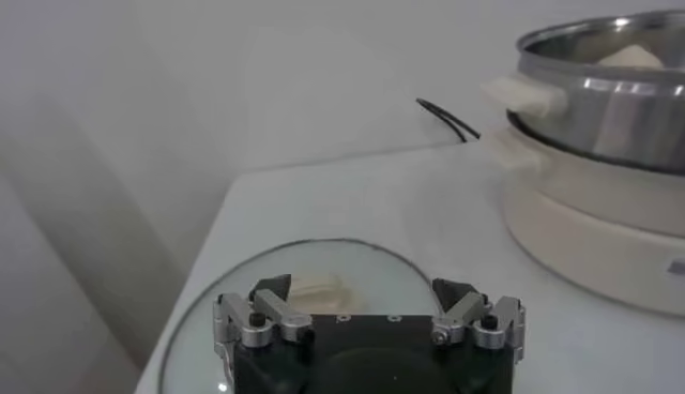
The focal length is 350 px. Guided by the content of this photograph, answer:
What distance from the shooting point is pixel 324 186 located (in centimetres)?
60.5

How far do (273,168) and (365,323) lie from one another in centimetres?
55.1

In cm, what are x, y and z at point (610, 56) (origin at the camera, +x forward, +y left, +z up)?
(42.3, -32.3, 17.3)

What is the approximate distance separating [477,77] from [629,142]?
39.0cm

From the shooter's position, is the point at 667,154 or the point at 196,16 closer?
the point at 667,154

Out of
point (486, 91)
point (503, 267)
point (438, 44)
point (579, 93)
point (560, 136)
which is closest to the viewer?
point (579, 93)

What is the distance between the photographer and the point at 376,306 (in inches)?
14.51

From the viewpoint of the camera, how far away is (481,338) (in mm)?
149

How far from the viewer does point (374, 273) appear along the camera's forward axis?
410 mm

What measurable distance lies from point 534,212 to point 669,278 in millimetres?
121

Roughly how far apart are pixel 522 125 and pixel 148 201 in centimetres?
65.5

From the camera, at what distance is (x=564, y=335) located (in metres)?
0.321

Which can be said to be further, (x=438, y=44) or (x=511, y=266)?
(x=438, y=44)

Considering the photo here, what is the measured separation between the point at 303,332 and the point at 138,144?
24.08 inches

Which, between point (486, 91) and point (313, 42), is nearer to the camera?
point (486, 91)

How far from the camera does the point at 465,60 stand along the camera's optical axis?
60.9cm

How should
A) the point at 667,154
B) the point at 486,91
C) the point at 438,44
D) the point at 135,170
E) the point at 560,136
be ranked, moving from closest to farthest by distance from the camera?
1. the point at 667,154
2. the point at 560,136
3. the point at 486,91
4. the point at 438,44
5. the point at 135,170

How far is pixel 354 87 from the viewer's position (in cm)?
61.9

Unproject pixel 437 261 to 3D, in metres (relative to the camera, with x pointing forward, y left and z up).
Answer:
(0.424, -0.112, -0.076)

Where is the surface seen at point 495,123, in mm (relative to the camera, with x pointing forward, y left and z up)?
(677, -291, 144)

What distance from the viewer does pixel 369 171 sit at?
2.082 feet

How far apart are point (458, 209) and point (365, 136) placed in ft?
0.793

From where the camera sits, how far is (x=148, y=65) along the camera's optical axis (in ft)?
1.866
